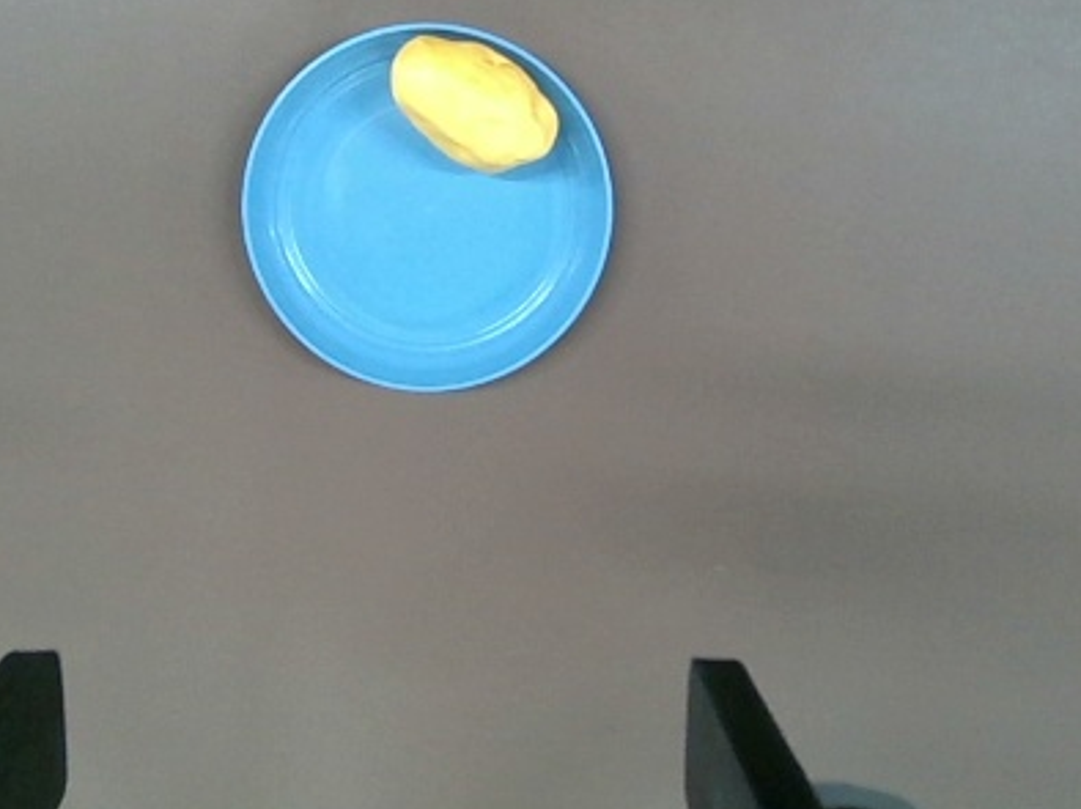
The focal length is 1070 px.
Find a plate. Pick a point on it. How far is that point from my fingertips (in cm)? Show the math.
Where the fingertips would meet: at (386, 681), depth ≈ 16.4 cm
Plate: at (399, 275), depth ≈ 59.8 cm
Forward = object depth - fingertip depth = 59.8 - 16.4 = 43.4 cm
Right of the fingertips ≈ -2.2 cm
Down from the fingertips ≈ -7.1 cm
Straight-line distance = sqrt(forward^2 + right^2 + down^2) = sqrt(43.4^2 + (-2.2)^2 + (-7.1)^2) = 44.0 cm
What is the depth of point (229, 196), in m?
0.592
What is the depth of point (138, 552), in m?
0.634
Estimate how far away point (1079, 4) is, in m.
0.568
